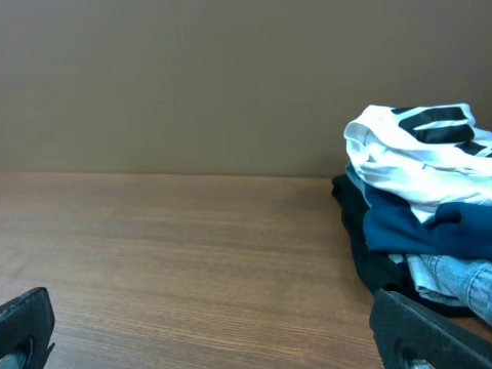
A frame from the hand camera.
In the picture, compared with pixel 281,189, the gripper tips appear lower.
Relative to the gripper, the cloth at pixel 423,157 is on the right.
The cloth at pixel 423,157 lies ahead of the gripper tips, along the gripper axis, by 250 mm.
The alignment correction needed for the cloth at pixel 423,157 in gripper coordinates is 209 mm to the right and 46 mm down.
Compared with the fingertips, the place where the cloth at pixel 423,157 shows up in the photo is higher.
